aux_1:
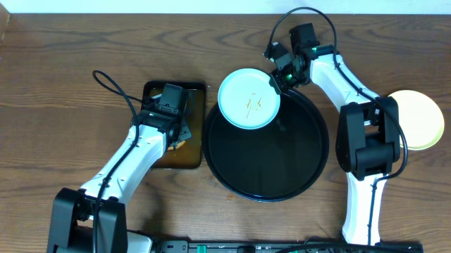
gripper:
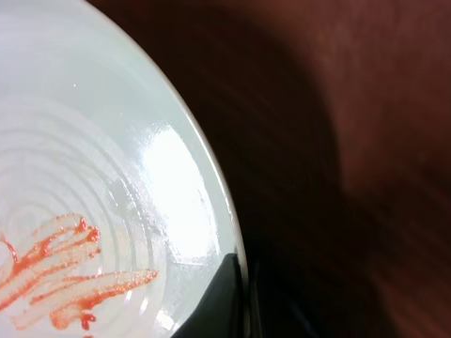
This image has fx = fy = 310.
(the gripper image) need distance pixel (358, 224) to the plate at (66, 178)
11.1cm.
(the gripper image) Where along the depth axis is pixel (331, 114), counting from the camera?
10.9cm.
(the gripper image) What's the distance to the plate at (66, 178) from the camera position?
12.0cm.
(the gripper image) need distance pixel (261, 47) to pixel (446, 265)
10.2cm.
